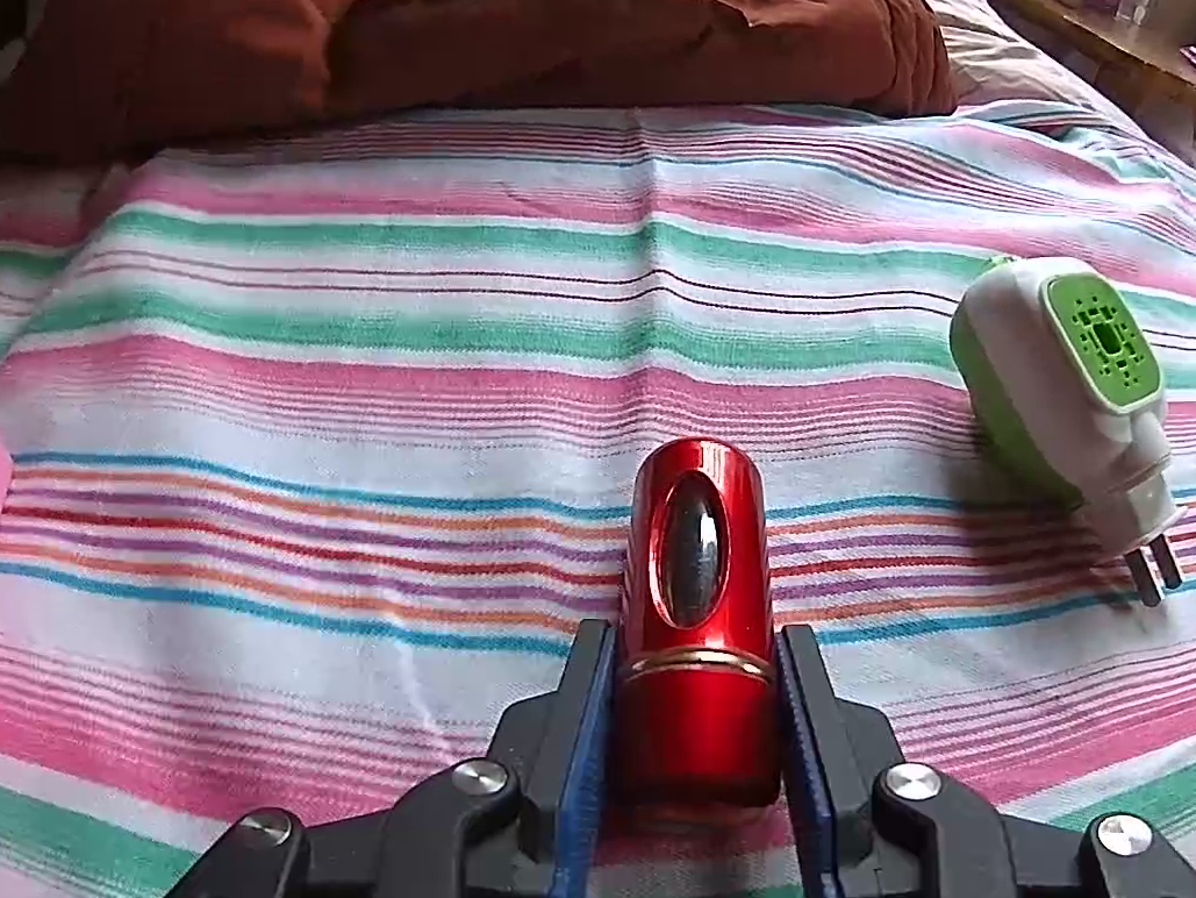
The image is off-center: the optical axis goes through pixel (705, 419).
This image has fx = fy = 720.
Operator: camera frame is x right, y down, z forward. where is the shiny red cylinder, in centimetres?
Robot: (0.0, 3.5, 10.0)
